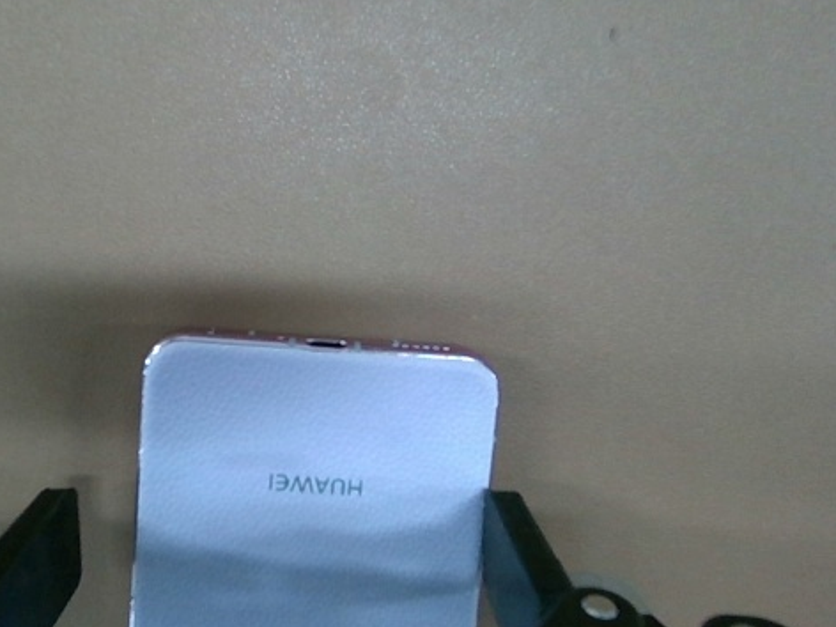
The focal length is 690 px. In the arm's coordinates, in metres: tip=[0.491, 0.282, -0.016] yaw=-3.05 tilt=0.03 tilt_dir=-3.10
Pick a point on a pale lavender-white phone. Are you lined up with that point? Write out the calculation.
Pale lavender-white phone: at (321, 434)
Going straight down, the gripper lands at: (281, 506)
Error right in the image ~ 0.010 m
Error up in the image ~ 0.025 m
Image right, in the arm's axes = (cos(yaw), sin(yaw)) = (cos(-3.05), sin(-3.05)) = (-0.996, -0.091)
Image up, in the arm's axes = (-sin(yaw), cos(yaw)) = (0.091, -0.996)
Move = error right * image right + error up * image up = 0.010 * (-0.996, -0.091) + 0.025 * (0.091, -0.996) = (-0.008, -0.026) m
Goal = tip + move = (0.491, 0.282) + (-0.008, -0.026) = (0.483, 0.256) m
Length of the move = sqrt((-0.008)**2 + (-0.026)**2) = 0.027 m
Lined up (within 0.02 m)? 0.027 >= 0.02, so no
